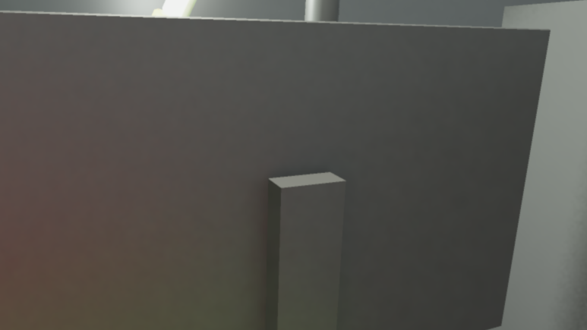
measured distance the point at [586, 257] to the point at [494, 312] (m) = 0.31
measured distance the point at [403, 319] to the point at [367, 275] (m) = 0.07
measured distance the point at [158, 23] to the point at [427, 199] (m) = 0.28
